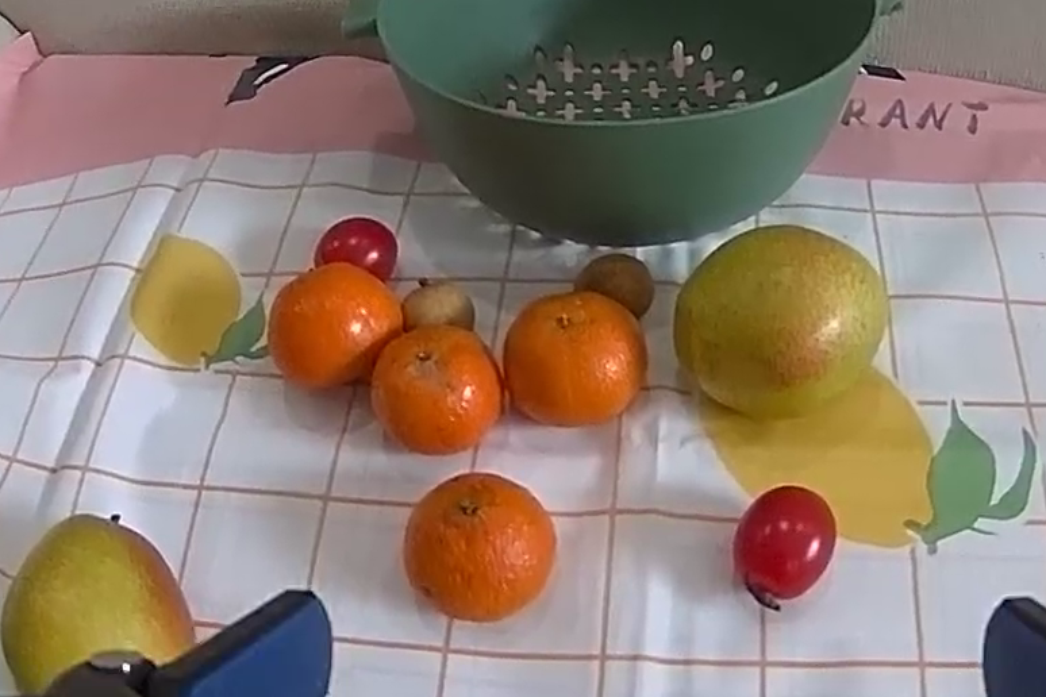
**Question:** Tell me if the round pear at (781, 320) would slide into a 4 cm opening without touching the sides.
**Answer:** no

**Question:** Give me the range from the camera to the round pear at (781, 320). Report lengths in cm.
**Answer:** 31.2 cm

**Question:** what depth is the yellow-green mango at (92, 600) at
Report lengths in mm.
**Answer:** 251 mm

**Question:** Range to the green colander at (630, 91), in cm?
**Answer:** 47.1 cm

